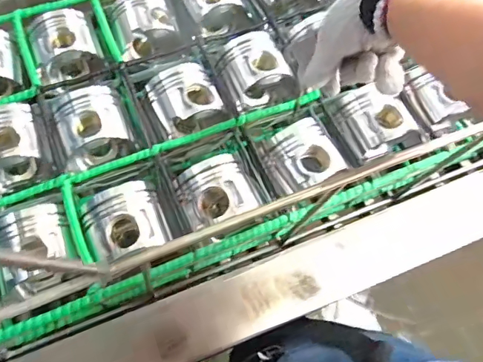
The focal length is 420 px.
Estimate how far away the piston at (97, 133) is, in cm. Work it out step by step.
Edge pixels: (79, 87), (101, 164)
Actual size ≈ 12.0 cm
Size in the image = √((101 − 79)² + (164 − 87)²) = 80 px
Distance = focal length × actual size ÷ size in the image = 420 × 12.0 ÷ 80 = 63.0 cm
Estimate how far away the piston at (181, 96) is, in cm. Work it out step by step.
Edge pixels: (169, 67), (199, 131)
Actual size ≈ 11.0 cm
Size in the image = √((199 − 169)² + (131 − 67)²) = 71 px
Distance = focal length × actual size ÷ size in the image = 420 × 11.0 ÷ 71 = 65.1 cm
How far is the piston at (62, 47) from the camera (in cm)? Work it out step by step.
Edge pixels: (60, 9), (81, 81)
Actual size ≈ 12.3 cm
Size in the image = √((81 − 60)² + (81 − 9)²) = 75 px
Distance = focal length × actual size ÷ size in the image = 420 × 12.3 ÷ 75 = 68.9 cm
